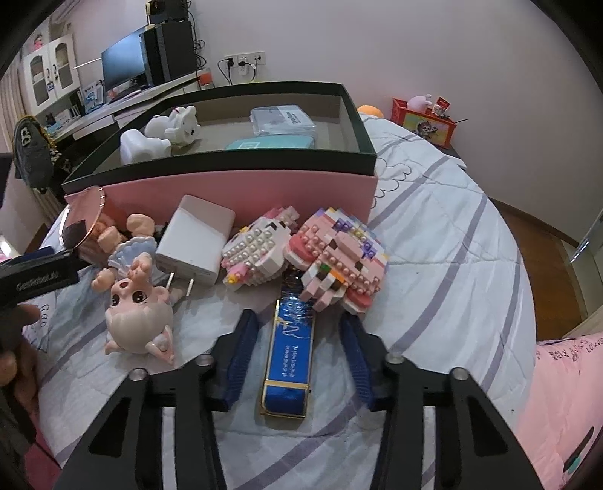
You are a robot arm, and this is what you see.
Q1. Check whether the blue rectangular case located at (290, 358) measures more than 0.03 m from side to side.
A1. no

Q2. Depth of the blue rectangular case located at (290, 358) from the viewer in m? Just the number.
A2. 0.096

